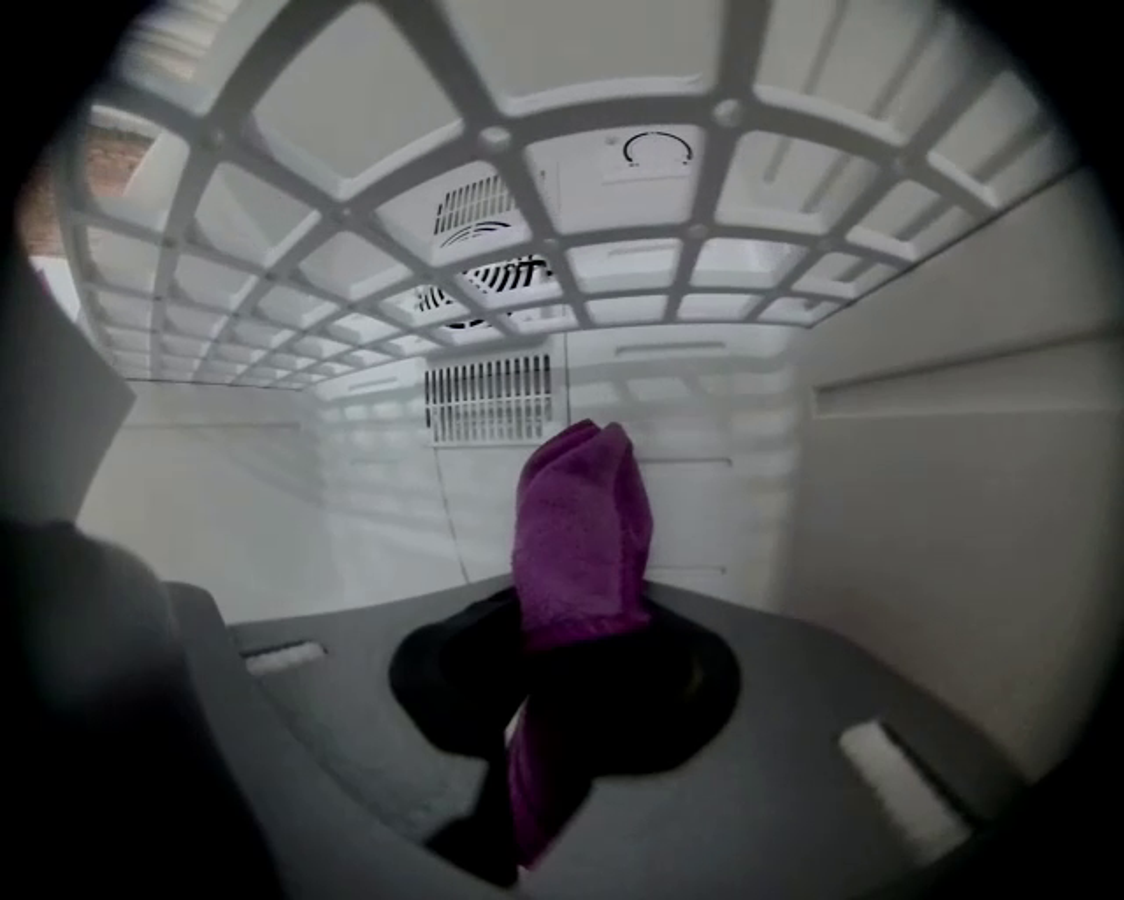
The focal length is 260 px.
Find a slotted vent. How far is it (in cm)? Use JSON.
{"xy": [497, 401], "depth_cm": 14.8}
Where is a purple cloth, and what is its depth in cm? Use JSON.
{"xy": [583, 514], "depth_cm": 9.3}
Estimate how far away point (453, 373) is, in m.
0.153
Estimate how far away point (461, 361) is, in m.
0.152
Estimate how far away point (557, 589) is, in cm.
7.9
